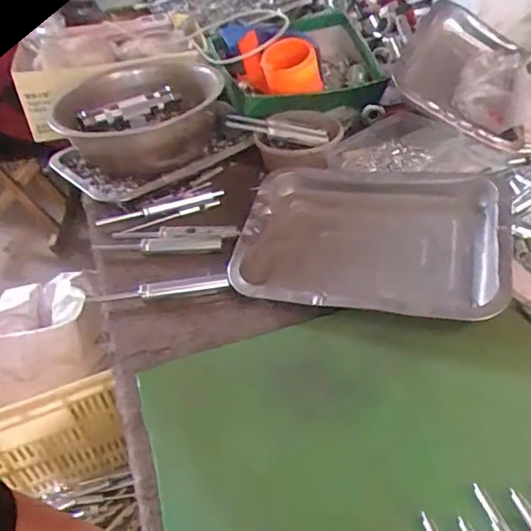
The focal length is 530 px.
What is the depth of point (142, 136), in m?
0.688
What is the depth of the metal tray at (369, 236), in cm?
53.5
